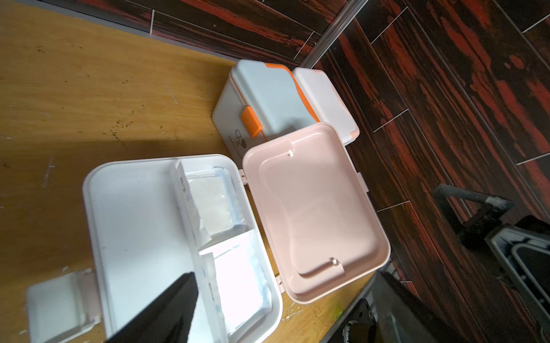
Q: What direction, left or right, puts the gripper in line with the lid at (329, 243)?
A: right
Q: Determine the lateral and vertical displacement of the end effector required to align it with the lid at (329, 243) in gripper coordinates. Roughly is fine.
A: right: 7cm and down: 13cm
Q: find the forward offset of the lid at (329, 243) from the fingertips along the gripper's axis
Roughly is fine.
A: 16cm
